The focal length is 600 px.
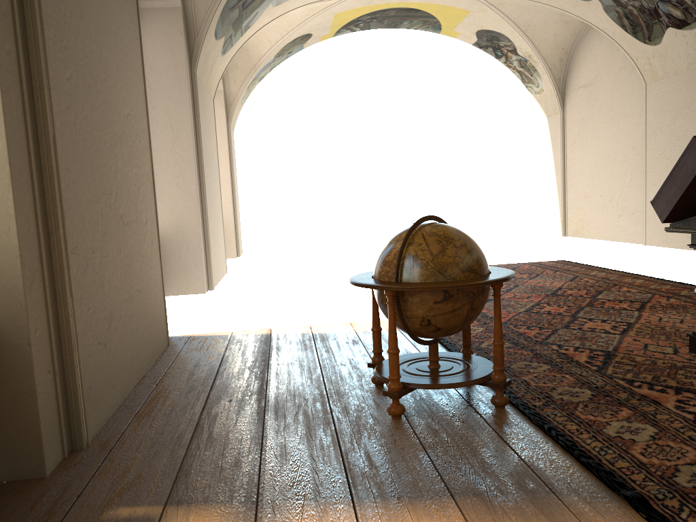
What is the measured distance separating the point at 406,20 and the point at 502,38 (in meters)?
3.20

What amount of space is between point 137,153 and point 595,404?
195 inches

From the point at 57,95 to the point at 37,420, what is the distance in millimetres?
2137

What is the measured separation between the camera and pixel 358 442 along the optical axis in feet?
13.1

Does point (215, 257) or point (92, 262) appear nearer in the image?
point (92, 262)

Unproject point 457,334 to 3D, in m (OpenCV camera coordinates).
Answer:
(1.23, 0.70, 6.82)

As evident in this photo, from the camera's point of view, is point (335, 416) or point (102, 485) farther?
point (335, 416)

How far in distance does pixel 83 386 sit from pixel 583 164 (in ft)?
60.0

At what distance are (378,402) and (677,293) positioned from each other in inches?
232

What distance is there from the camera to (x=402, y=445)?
3898mm

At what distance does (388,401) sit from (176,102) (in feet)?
27.2

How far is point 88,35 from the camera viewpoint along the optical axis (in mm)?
4852

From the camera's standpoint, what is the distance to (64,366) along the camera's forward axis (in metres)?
4.04

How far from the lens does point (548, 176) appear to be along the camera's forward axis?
21.7 metres

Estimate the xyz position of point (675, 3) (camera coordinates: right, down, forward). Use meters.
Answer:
(7.18, -5.91, 13.23)

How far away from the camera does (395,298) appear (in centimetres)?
435

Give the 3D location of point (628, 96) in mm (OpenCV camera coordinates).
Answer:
(7720, -4870, 16593)

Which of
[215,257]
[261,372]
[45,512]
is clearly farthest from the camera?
[215,257]

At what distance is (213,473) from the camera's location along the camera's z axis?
3.63 metres

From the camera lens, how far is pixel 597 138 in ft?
60.1

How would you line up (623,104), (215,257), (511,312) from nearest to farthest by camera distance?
(511,312), (215,257), (623,104)

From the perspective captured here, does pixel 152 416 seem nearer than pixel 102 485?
No

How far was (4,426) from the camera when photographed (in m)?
3.64
